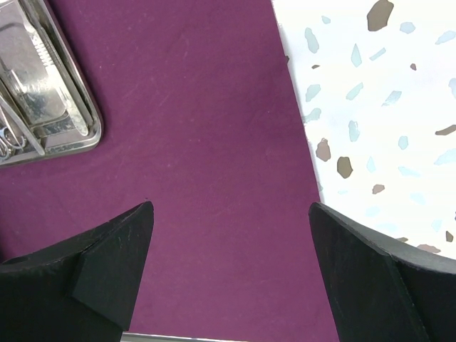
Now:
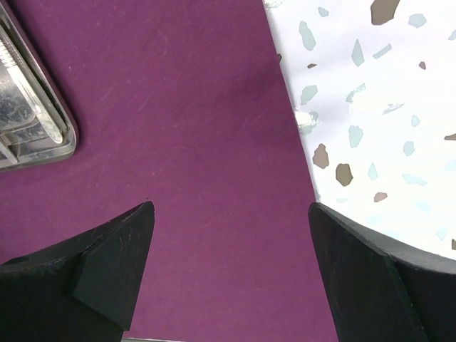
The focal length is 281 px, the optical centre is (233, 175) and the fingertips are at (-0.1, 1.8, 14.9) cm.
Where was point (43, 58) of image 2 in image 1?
[78, 58]
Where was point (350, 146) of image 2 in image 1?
[349, 140]
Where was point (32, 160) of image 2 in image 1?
[58, 152]
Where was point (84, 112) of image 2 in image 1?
[110, 107]
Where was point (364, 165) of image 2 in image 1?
[363, 158]
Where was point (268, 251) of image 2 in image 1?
[273, 242]
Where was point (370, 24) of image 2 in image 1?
[366, 30]
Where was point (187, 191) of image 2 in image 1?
[199, 182]
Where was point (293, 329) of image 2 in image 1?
[295, 324]
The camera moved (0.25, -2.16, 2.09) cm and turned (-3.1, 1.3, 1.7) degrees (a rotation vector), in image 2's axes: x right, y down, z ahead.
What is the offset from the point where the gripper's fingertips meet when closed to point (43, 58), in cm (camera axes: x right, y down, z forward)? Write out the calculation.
In image 1: (78, 58)
Lens distortion: small
Without the rotation = (78, 58) rotated by (3.1, -1.3, -1.7) degrees = (62, 43)
Parallax in x = 62 - 43 = 19 px
Pixels from centre = 62 - 233 = -171 px
Depth = (focal length * move right - pixels from centre * move ahead) / parallax = (281 * 0.25 - (-171) * 2.09) / 19 = (70.25 - (-357.39)) / 19 = 427.64 / 19 = 22.5 cm
Right of the camera ~ -15.5 cm
Down from the camera ~ -9.5 cm
From the fingertips = (right, down, depth) - fingertips = (-15.5, -9.5, 22.5) - (-0.1, 1.8, 14.9) = (-15.4, -11.3, 7.6) cm
Between the fingers? no
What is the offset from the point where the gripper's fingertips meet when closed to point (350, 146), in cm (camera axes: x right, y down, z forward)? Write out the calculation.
In image 1: (349, 140)
Lens distortion: small
Without the rotation = (349, 140) rotated by (3.1, -1.3, -1.7) degrees = (341, 121)
Parallax in y = 121 - 146 = -25 px
Pixels from centre = 121 - 175 = -54 px
Depth = (focal length * move down - pixels from centre * move ahead) / parallax = (281 * (-2.16) - (-54) * 2.09) / (-25) = (-606.96 - (-112.86)) / (-25) = -494.1 / (-25) = 19.8 cm
Right of the camera = (x - centre x) * depth / focal length = (350 - 233) * 19.8 / 281 = 8.2 cm
Down from the camera = (y - centre y) * depth / focal length = (146 - 175) * 19.8 / 281 = -2.0 cm
From the fingertips = (right, down, depth) - fingertips = (8.2, -2.0, 19.8) - (-0.1, 1.8, 14.9) = (8.3, -3.8, 4.9) cm
Between the fingers? no
